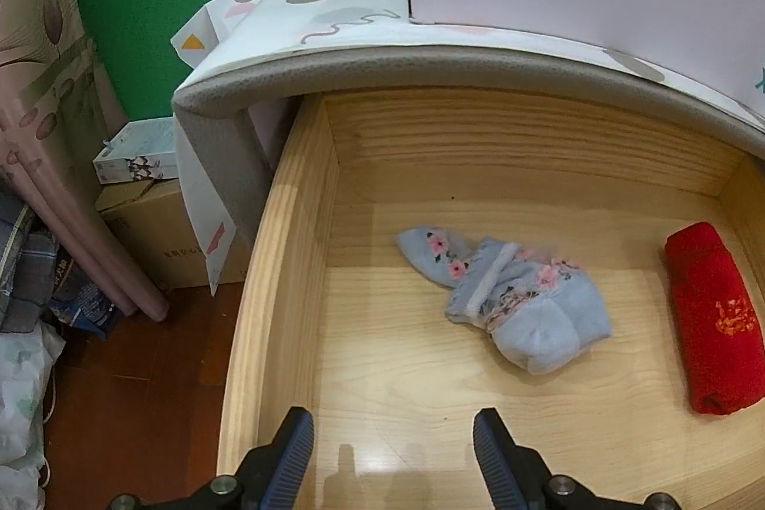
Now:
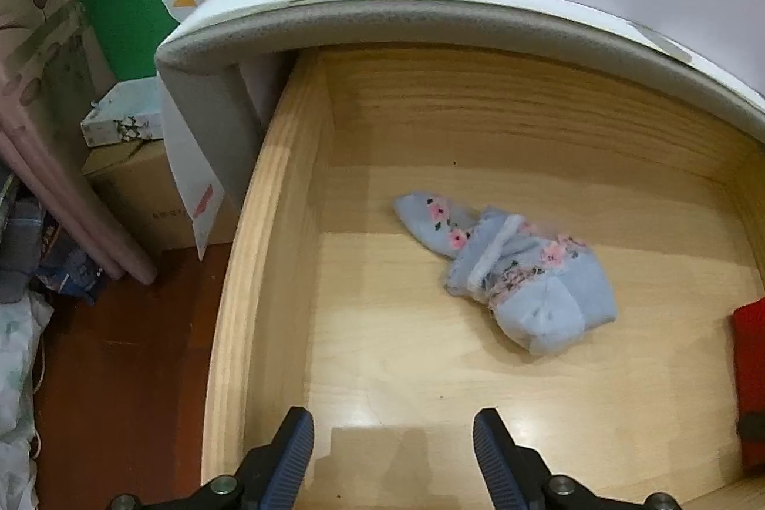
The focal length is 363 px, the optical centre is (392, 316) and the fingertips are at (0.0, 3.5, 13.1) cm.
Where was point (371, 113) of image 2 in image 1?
[372, 152]
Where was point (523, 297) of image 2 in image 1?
[519, 320]
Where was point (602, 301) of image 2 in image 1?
[596, 319]
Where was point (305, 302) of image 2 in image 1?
[313, 331]
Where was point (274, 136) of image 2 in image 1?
[282, 176]
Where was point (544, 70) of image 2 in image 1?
[531, 102]
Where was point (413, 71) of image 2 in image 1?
[409, 111]
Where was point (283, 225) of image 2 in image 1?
[293, 258]
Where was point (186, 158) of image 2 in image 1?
[200, 197]
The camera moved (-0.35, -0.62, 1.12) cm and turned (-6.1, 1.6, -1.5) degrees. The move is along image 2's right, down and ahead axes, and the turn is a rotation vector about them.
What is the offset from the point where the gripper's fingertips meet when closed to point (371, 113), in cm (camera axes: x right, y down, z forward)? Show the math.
In image 1: (372, 152)
Lens distortion: too large to triangulate
Depth ≈ 23.8 cm
Right of the camera ≈ -1.5 cm
Down from the camera ≈ -15.0 cm
From the fingertips = (right, down, depth) - fingertips = (-1.5, -15.0, 23.8) - (0.0, 3.5, 13.1) = (-1.5, -18.5, 10.7) cm
Between the fingers? no
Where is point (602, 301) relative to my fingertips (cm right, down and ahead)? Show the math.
In image 1: (596, 319)
Lens distortion: too large to triangulate
Depth ≈ 16.4 cm
Right of the camera ≈ 10.9 cm
Down from the camera ≈ -0.8 cm
From the fingertips = (right, down, depth) - fingertips = (10.9, -0.8, 16.4) - (0.0, 3.5, 13.1) = (10.9, -4.3, 3.3) cm
Between the fingers? no
